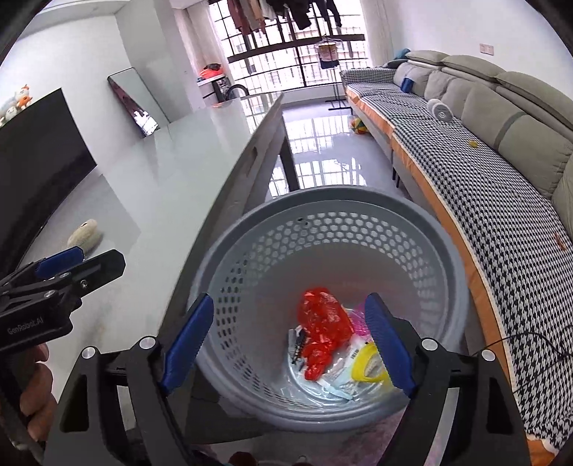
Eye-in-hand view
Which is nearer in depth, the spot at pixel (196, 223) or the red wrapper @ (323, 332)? The spot at pixel (196, 223).
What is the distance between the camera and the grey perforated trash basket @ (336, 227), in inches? About 12.0 in.
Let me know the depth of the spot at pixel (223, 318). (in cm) About 23.0 cm.
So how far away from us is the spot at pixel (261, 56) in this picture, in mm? About 2899 mm.
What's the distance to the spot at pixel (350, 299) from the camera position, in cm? About 35.3 cm.
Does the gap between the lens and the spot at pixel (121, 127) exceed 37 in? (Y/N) Y.
